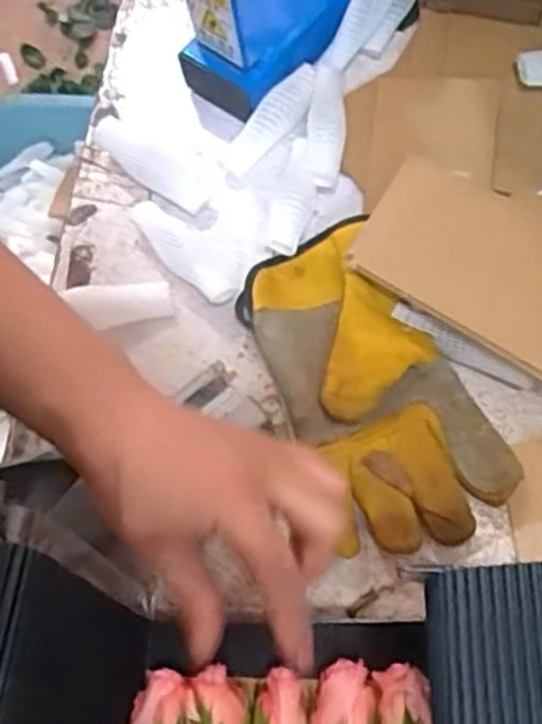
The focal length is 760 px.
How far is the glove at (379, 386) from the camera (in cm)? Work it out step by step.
Endpoints: (281, 256), (465, 543)
Real size ≈ 19.2 cm
Apparent size = √((465 − 281)² + (543 − 256)²) = 341 px
Distance = focal length × real size ÷ apparent size = 760 × 19.2 ÷ 341 = 42.8 cm
